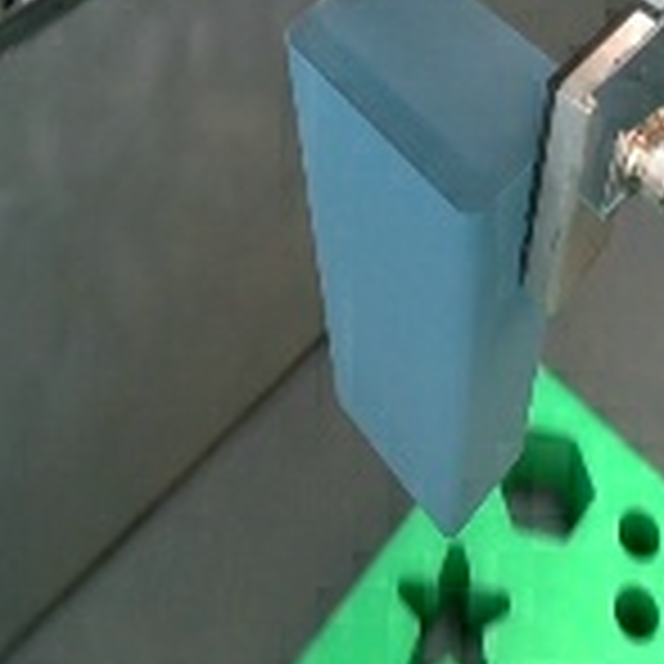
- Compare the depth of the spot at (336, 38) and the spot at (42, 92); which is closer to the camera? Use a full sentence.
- Of the spot at (336, 38) and the spot at (42, 92), the one in front from the camera's view is the spot at (336, 38).
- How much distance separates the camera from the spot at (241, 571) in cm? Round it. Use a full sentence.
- The camera sees the spot at (241, 571) at a depth of 42 cm.
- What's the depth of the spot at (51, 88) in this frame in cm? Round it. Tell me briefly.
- The depth of the spot at (51, 88) is 41 cm.
